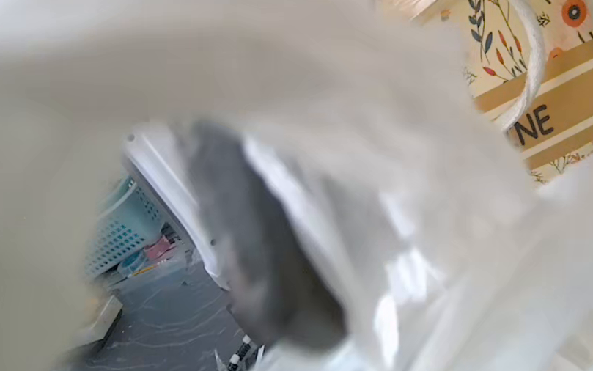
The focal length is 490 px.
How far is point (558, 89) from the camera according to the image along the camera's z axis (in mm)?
435

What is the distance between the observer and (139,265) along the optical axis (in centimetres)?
97.9

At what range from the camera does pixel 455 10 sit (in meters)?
0.412

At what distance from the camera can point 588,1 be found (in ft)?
1.305

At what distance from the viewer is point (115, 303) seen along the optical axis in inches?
35.37

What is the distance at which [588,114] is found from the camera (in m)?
0.443

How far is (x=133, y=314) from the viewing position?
2.840ft

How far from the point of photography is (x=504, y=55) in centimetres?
43.1
